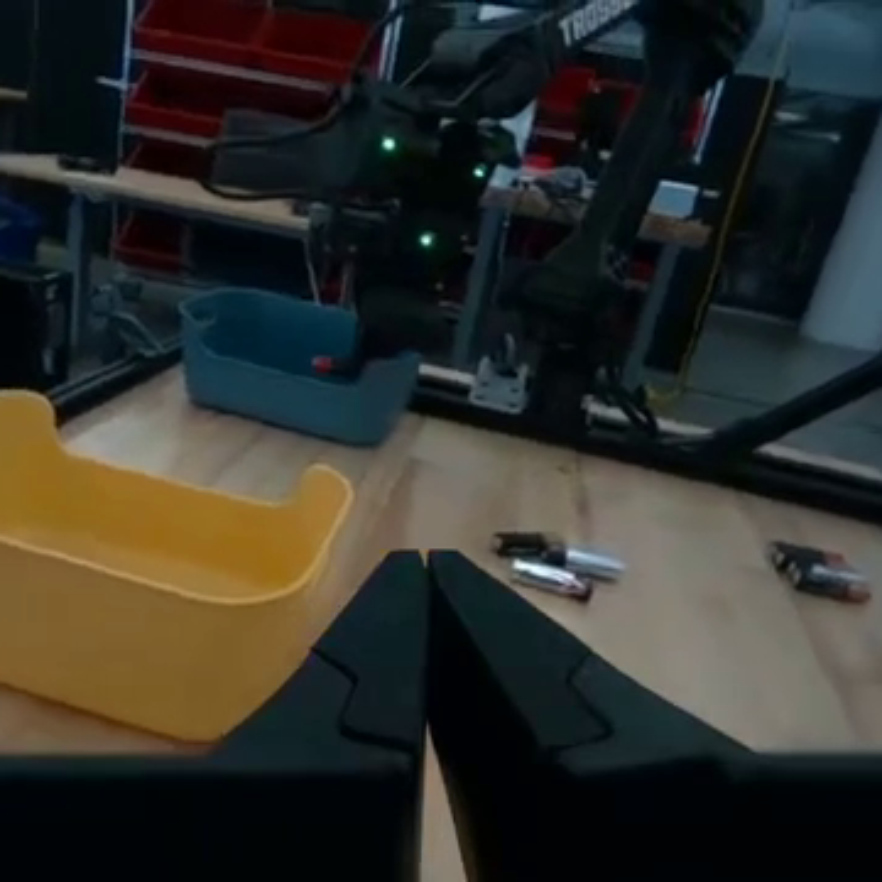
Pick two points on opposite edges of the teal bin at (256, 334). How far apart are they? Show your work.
Physical size ≈ 19.4 cm
Edges: (182, 336), (411, 393)
Apparent size = √((411 − 182)² + (393 − 336)²) = 236 px
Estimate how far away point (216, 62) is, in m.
3.504
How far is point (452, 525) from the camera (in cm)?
55.2
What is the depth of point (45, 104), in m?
3.783
